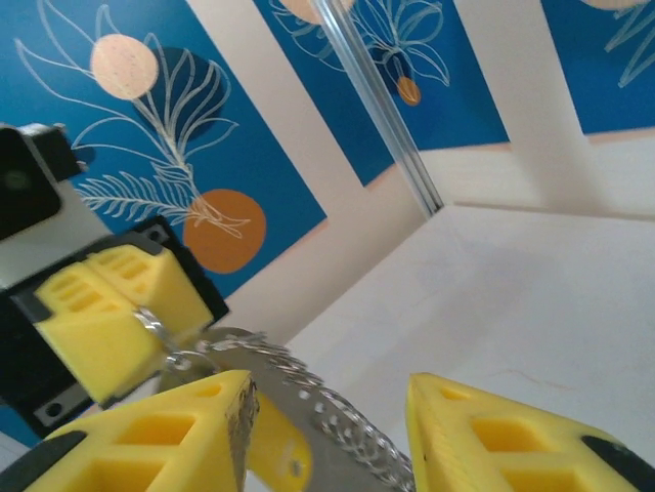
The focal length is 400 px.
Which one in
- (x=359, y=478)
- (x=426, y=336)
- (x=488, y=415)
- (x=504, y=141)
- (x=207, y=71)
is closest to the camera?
(x=488, y=415)

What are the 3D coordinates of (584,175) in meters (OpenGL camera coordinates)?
(0.386, 0.104, -0.593)

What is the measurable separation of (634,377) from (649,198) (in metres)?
0.277

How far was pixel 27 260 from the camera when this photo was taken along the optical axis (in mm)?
179

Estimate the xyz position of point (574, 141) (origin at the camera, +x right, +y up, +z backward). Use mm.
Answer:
(357, 149, -572)

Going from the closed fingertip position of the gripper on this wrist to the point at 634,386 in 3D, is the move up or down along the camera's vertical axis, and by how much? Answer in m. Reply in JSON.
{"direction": "down", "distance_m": 0.101}

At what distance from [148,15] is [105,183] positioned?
29.2cm

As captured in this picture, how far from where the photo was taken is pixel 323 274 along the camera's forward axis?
2.873ft

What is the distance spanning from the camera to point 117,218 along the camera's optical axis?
69.4cm

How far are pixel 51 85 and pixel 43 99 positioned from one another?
0.086 feet

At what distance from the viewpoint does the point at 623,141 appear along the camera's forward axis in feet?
1.694

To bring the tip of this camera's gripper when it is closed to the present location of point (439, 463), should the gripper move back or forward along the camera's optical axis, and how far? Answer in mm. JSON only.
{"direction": "back", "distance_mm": 23}

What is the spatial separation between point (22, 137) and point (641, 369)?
517mm

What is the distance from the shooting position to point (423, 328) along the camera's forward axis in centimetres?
61.1

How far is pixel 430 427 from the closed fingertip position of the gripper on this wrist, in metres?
0.026

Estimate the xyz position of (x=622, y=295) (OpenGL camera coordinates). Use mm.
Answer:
(348, -58, -466)

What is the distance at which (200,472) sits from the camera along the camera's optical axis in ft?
0.197

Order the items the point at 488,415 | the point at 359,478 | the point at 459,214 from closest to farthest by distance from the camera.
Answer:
the point at 488,415 < the point at 359,478 < the point at 459,214

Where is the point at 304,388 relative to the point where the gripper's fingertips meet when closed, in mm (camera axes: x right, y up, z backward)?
(-9, -16, -46)

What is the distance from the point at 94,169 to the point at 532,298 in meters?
0.708

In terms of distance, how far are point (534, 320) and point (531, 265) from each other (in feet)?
0.372

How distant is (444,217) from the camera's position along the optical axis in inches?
33.88

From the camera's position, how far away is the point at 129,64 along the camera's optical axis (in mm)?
670

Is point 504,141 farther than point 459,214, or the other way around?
point 459,214

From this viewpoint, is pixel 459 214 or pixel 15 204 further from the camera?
pixel 459 214

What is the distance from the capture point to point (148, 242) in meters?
0.171
